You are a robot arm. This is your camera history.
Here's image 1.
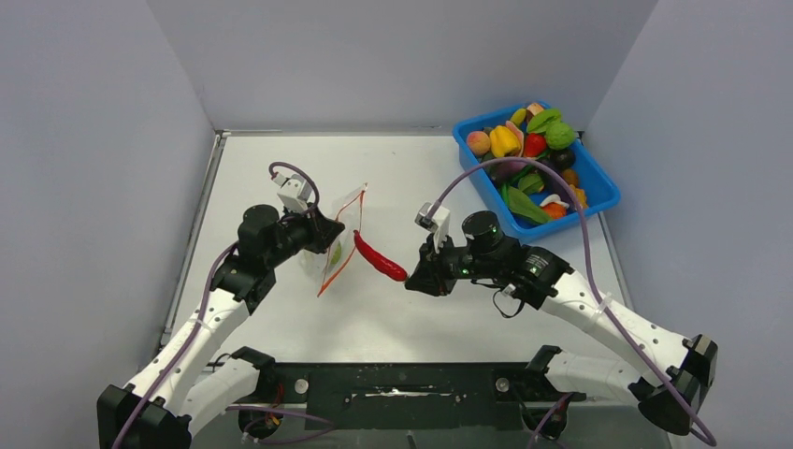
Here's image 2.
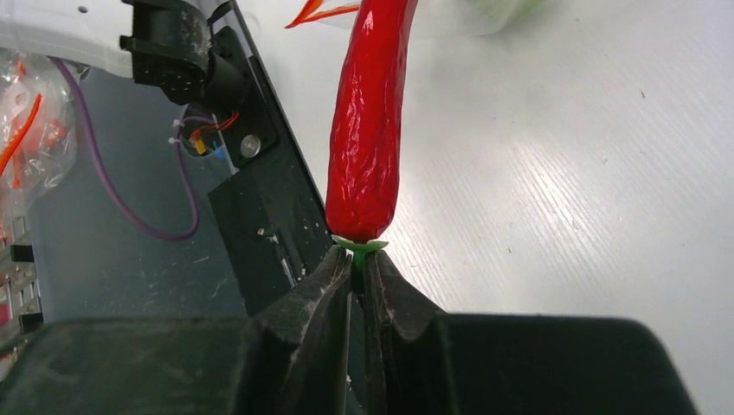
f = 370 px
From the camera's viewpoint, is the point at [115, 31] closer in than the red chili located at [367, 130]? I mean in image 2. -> no
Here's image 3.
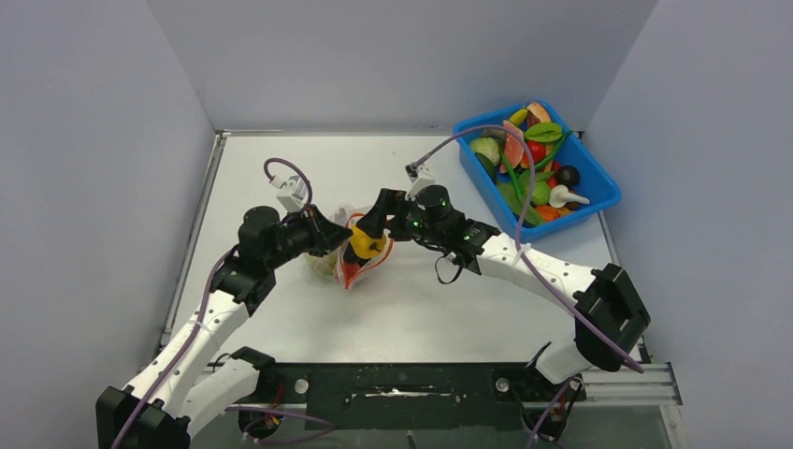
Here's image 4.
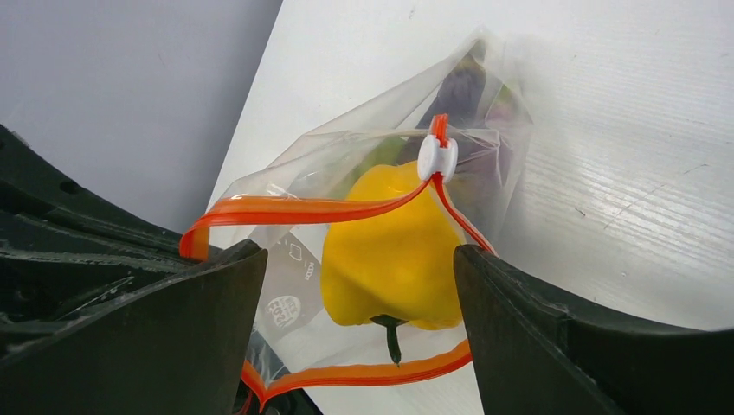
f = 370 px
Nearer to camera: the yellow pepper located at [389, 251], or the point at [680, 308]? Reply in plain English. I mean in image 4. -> That would be the yellow pepper located at [389, 251].
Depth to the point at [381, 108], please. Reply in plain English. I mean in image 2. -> I'd estimate 0.13 m.
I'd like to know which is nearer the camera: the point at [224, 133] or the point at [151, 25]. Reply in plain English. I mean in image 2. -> The point at [151, 25], by the look of it.
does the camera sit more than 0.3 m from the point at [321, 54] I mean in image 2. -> yes
